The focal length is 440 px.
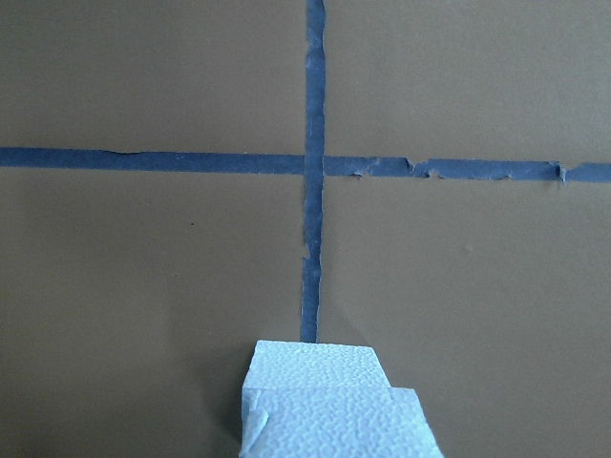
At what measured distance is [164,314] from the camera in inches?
8.97

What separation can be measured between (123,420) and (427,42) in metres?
0.248

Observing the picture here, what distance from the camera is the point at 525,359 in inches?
9.16

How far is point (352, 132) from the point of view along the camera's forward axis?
0.738 feet

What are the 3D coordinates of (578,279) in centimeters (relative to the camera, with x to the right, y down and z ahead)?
(14.2, 2.5, 23.1)

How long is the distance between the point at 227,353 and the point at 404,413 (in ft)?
0.365

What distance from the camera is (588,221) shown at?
0.230 m

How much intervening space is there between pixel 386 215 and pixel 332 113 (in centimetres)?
5.8

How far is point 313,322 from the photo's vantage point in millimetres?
229

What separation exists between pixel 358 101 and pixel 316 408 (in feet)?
0.486

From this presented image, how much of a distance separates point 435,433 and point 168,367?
0.144 metres

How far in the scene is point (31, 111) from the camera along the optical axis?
0.726 ft

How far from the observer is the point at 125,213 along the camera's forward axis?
225 mm

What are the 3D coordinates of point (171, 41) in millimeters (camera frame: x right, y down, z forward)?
(-67, -95, 221)

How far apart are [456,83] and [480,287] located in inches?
4.14

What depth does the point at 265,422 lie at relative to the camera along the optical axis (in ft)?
0.465

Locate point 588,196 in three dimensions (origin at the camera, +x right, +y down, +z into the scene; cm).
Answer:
(14.6, -1.8, 22.9)

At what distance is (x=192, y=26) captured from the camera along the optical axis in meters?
0.221
